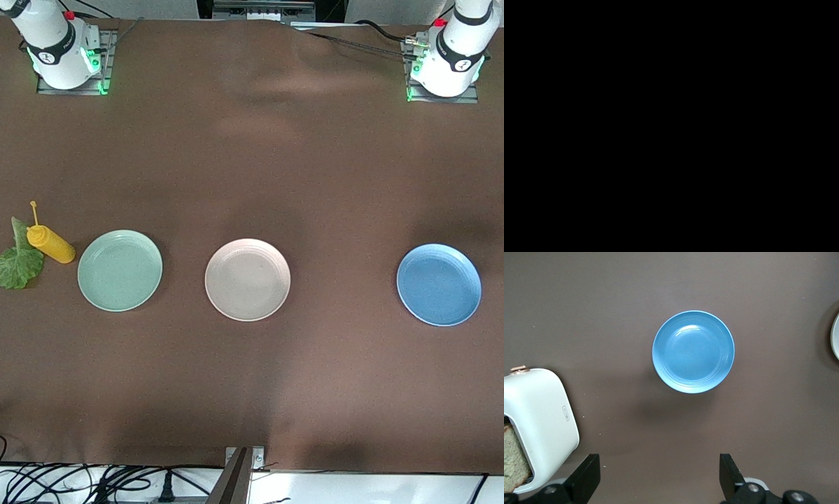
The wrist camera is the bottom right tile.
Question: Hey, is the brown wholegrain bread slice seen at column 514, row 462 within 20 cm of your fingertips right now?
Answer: Nope.

